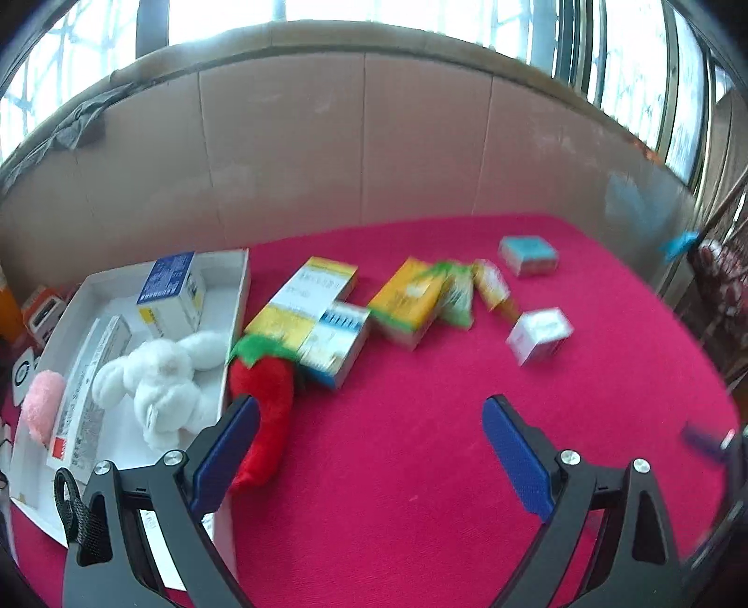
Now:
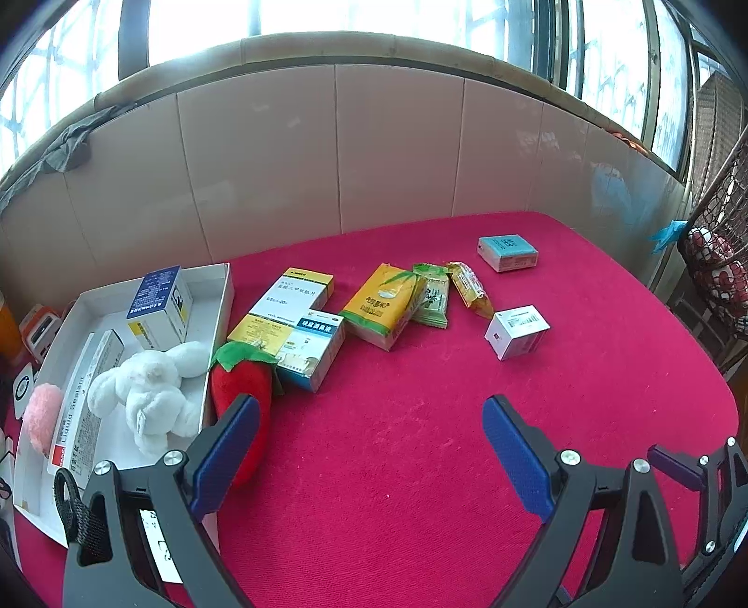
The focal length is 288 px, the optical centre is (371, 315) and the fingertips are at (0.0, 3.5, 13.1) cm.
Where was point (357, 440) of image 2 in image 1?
[380, 439]
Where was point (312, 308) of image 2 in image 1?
[336, 302]
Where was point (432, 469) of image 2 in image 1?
[457, 469]
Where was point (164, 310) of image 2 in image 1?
[178, 297]
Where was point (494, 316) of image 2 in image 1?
[518, 320]
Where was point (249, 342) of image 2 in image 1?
[270, 336]
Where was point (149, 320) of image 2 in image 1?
[161, 307]
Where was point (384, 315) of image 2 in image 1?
[411, 312]
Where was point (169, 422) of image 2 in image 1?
[183, 418]
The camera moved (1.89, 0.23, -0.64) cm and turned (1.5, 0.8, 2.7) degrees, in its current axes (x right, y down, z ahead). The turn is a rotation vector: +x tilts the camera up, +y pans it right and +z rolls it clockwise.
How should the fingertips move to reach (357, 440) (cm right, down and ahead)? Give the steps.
In image 1: (380, 439)
Lens distortion: too large to triangulate
Estimated depth ~ 19.5 cm
Right of the camera ~ -1.0 cm
Down from the camera ~ 9.1 cm
From the fingertips = (right, down, depth) - fingertips = (-1.0, 9.1, 19.5) - (0.0, 3.5, 13.1) = (-1.0, 5.6, 6.4) cm
Is that point where the fingertips would close? no
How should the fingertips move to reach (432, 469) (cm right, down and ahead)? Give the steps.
In image 1: (457, 469)
Lens distortion: too large to triangulate
Estimated depth ~ 17.8 cm
Right of the camera ~ 4.3 cm
Down from the camera ~ 10.8 cm
From the fingertips = (right, down, depth) - fingertips = (4.3, 10.8, 17.8) - (0.0, 3.5, 13.1) = (4.3, 7.3, 4.7) cm
Is that point where the fingertips would close? no
